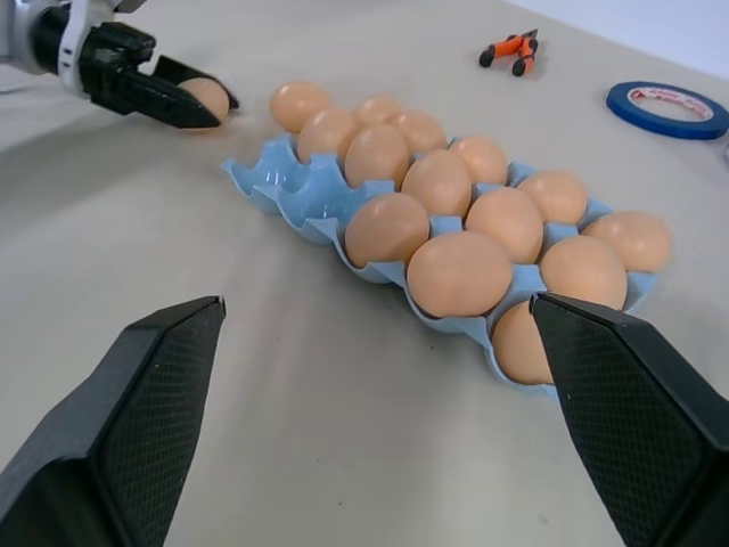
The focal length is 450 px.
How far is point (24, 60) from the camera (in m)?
0.317
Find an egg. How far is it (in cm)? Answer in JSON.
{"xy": [459, 272], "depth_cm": 20.1}
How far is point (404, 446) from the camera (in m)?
0.189
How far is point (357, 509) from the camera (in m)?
0.169
